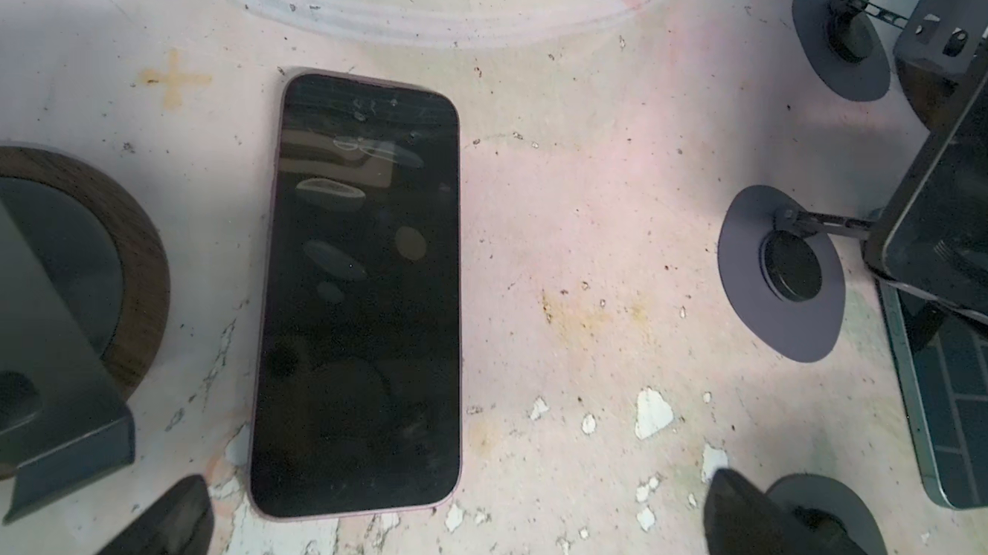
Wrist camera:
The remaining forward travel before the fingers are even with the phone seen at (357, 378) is 7.2 centimeters.
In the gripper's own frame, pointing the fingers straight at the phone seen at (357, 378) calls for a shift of 3.3 centimeters left and 4.2 centimeters down.
